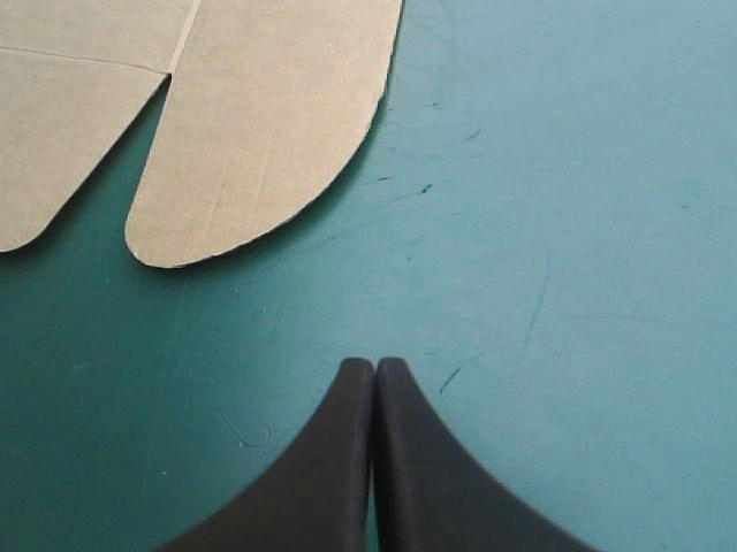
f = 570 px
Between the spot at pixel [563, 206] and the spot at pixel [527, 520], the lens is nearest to the spot at pixel [527, 520].
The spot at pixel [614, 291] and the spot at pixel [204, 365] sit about 152 mm from each other.
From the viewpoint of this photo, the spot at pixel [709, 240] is 212 mm away.
